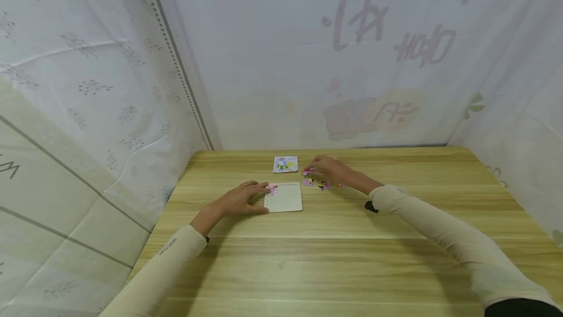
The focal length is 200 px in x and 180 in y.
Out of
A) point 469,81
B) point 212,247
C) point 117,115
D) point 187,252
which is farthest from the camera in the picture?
point 469,81

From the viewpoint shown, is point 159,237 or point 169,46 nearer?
point 169,46

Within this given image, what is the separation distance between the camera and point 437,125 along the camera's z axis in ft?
2.243

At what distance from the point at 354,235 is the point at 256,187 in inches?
11.74

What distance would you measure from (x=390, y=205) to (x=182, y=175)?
2.072 feet

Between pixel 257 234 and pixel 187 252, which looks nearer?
pixel 187 252

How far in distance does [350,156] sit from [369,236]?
0.305 metres

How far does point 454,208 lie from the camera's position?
60.5 cm

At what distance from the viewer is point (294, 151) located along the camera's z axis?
0.757 m

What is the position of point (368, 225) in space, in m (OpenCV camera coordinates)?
(0.215, 0.198, 0.543)

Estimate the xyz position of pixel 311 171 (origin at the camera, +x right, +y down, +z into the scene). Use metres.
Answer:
(0.079, 0.046, 0.653)

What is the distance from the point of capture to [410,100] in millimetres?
621

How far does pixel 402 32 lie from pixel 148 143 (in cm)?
69.7

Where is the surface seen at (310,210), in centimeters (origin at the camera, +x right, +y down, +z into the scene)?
(6.6, 16.4, 58.1)

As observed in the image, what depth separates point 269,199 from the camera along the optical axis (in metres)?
0.613

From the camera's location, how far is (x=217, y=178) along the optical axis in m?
0.673

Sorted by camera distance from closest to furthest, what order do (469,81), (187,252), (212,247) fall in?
1. (187,252)
2. (212,247)
3. (469,81)

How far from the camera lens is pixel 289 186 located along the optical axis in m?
0.645

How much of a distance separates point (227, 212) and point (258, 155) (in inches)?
11.57

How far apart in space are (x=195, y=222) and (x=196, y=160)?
34.8 cm

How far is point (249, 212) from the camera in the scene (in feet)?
1.815

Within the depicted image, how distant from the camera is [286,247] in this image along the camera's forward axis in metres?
0.511

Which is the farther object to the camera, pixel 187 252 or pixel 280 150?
pixel 280 150
